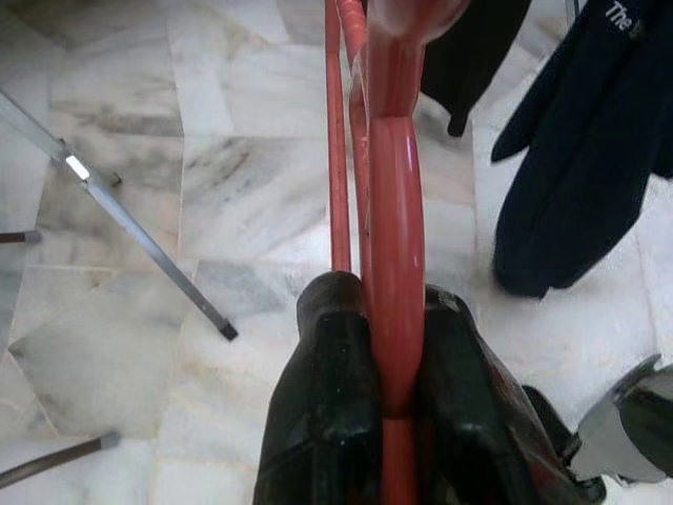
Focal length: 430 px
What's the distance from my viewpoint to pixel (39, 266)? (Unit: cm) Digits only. 83.1
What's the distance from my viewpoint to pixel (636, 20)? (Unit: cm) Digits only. 31.9
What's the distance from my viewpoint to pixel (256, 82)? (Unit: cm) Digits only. 102.6
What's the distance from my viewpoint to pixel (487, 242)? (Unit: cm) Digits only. 84.3
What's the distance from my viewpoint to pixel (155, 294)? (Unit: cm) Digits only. 80.4
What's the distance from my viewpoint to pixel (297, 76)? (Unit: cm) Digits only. 103.4
